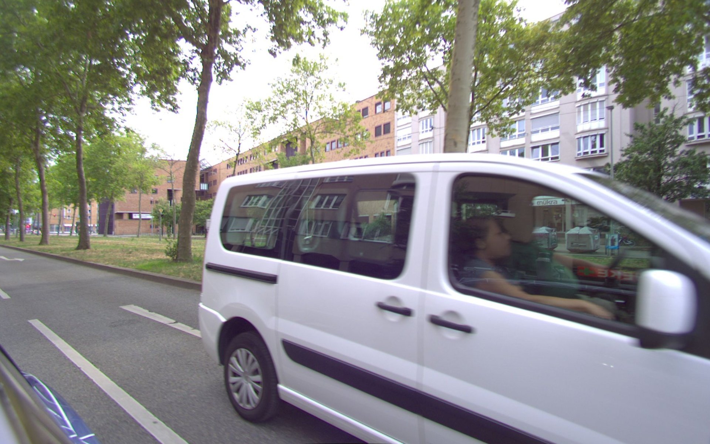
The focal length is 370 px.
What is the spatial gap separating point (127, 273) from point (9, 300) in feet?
12.7

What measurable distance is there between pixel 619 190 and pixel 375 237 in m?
1.14

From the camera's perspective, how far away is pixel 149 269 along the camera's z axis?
1154 cm

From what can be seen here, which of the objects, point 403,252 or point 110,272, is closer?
point 403,252

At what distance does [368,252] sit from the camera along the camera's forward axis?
407 centimetres

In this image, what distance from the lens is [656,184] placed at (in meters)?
1.36

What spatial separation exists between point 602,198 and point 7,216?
183 ft

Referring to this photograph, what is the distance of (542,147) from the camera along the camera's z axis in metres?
1.62

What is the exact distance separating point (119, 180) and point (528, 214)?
55079 millimetres

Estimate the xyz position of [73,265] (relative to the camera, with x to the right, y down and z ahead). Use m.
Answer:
(-11.60, 1.82, 15.48)

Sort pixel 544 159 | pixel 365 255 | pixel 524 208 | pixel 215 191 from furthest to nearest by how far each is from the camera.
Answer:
1. pixel 365 255
2. pixel 215 191
3. pixel 524 208
4. pixel 544 159

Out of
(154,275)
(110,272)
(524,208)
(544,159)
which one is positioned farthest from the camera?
(110,272)

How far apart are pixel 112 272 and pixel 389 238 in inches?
528

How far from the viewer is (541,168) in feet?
5.12

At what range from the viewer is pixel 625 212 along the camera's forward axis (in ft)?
4.45

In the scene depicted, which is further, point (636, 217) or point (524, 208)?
point (524, 208)

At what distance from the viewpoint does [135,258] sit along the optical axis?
1630cm

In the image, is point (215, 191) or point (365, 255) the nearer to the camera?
point (215, 191)

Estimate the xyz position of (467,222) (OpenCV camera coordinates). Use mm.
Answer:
(551, 8, 1721)

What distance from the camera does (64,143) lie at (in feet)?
98.2

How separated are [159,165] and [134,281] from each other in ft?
125

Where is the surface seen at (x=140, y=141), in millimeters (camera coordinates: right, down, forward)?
(-27356, -10114, 48225)

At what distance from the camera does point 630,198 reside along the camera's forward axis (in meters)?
1.38
